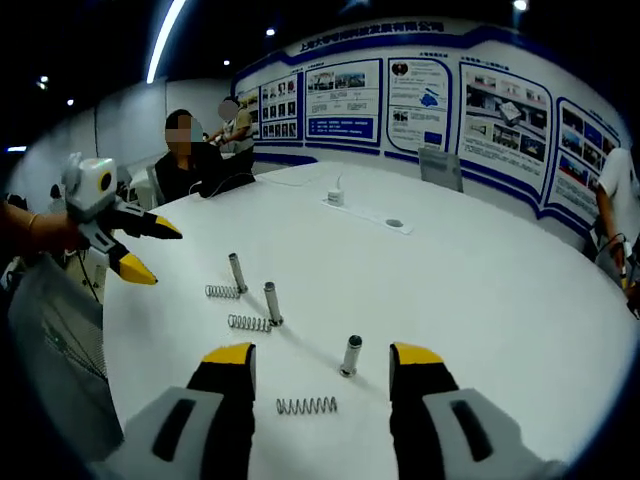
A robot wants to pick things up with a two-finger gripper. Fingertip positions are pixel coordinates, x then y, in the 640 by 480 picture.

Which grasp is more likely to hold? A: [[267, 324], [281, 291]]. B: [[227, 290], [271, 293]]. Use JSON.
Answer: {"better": "A", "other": "misses"}

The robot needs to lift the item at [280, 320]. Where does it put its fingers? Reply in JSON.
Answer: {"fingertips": [[269, 325], [277, 289]]}

